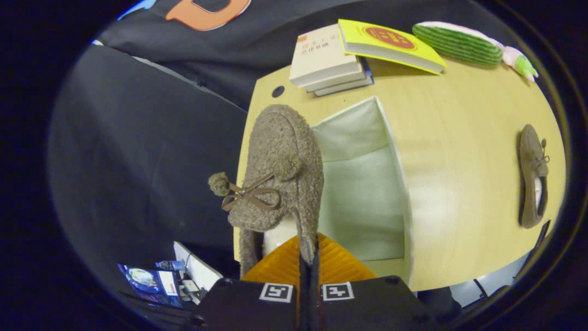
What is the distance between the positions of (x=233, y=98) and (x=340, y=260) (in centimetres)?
104.3

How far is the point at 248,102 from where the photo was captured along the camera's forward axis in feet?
3.18

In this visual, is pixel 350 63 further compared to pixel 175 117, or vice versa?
pixel 175 117

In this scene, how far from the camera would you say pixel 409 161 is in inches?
11.80

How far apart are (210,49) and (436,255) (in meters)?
1.04

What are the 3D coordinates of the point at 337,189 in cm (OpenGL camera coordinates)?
(9.0, -5.7, -36.1)

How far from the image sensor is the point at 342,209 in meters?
0.34

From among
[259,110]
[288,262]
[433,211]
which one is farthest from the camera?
[259,110]

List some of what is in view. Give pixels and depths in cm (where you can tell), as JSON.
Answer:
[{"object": "yellow booklet", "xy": [389, 45], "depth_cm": 26.1}, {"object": "green striped soft toy", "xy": [457, 43]}, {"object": "open storage box", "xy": [362, 183], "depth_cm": 33.8}]

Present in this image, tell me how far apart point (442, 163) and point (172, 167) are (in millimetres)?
954

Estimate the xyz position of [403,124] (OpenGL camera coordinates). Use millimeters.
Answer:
(233, 103, -326)

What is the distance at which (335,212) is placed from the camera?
349mm

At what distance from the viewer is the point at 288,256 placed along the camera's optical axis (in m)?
0.11

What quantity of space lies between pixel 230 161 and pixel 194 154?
22.2cm

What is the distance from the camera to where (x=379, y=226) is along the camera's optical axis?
0.957 ft

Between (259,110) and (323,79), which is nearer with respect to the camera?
(323,79)

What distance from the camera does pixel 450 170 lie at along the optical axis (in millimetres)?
245

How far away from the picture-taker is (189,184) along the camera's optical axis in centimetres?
77.1
